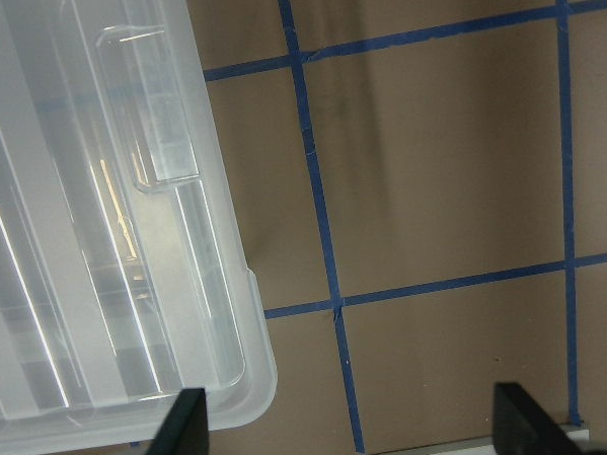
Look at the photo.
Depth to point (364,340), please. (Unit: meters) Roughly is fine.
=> roughly 0.49 meters
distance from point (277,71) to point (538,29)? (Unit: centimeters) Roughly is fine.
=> roughly 23 centimeters
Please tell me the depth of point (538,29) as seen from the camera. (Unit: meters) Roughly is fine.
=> roughly 0.41 meters
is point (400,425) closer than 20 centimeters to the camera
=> no
